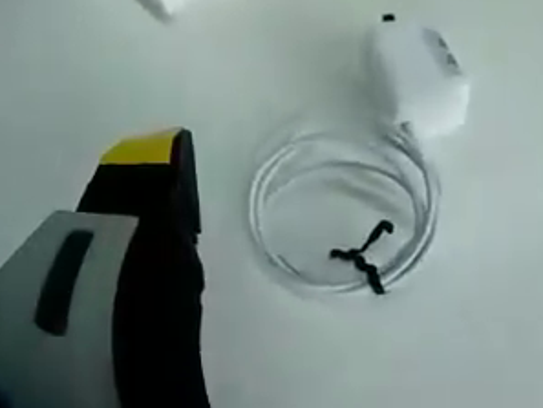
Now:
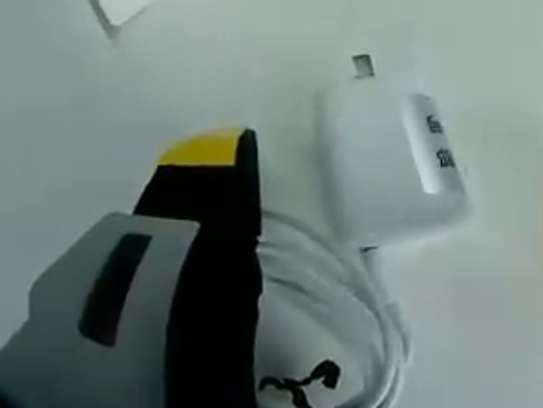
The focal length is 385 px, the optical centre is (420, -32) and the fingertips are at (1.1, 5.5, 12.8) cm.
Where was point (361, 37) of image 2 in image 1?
[384, 7]
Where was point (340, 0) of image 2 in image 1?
out of view
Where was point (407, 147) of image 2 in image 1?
[428, 55]
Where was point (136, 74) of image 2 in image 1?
[196, 48]
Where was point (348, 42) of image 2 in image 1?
[376, 10]
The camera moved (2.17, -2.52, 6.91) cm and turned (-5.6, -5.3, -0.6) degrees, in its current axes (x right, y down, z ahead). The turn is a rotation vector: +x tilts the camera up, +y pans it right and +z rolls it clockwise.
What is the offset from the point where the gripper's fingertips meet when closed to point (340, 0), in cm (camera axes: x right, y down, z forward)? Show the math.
In image 1: out of view, so can't triangulate
Estimated depth ~ 18.3 cm
Right of the camera = (x - centre x) * depth / focal length = (340 - 420) * 18.3 / 385 = -3.8 cm
Down from the camera = (y - centre y) * depth / focal length = (0 - (-32)) * 18.3 / 385 = 1.5 cm
Offset = (right, down, depth) - fingertips = (-3.8, 1.5, 18.3) - (1.1, 5.5, 12.8) = (-4.9, -4.0, 5.5) cm
Between the fingers? no
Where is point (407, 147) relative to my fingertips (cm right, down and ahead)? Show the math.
In image 1: (428, 55)
Lens distortion: too large to triangulate
Estimated depth ~ 9.1 cm
Right of the camera ~ -0.3 cm
Down from the camera ~ 4.6 cm
Offset = (right, down, depth) - fingertips = (-0.3, 4.6, 9.1) - (1.1, 5.5, 12.8) = (-1.4, -0.9, -3.7) cm
Between the fingers? maybe
